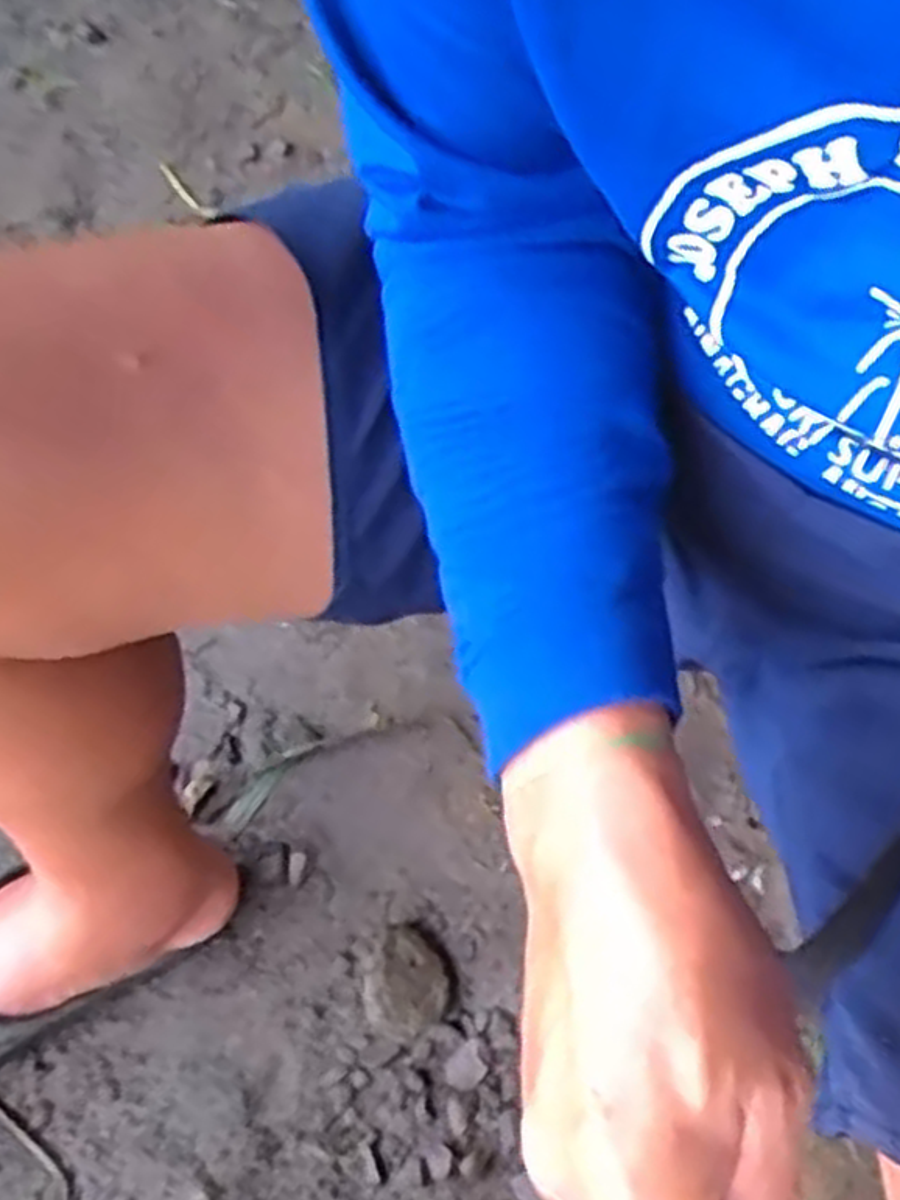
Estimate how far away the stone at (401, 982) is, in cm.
70.3
